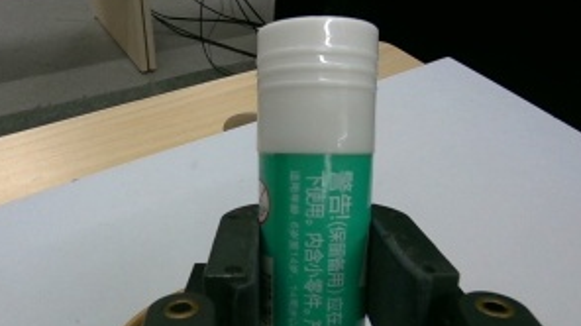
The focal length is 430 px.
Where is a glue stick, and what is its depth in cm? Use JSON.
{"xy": [315, 50], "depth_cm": 7.6}
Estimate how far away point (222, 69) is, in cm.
170.1
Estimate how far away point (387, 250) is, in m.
0.078
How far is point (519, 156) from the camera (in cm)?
35.6
